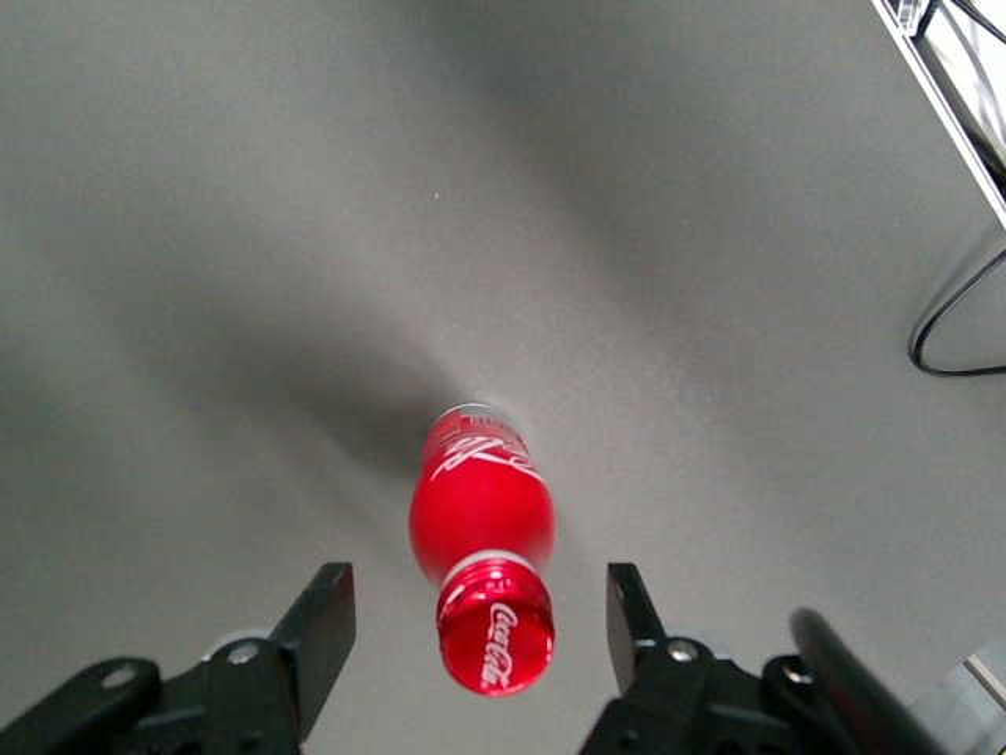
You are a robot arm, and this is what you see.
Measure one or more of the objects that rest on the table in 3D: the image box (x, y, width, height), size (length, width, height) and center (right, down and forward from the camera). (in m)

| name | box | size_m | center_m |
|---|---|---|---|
| red Coca-Cola bottle | [409, 404, 146, 293] | [0.043, 0.031, 0.198] | [-0.011, 0.039, 0.222] |

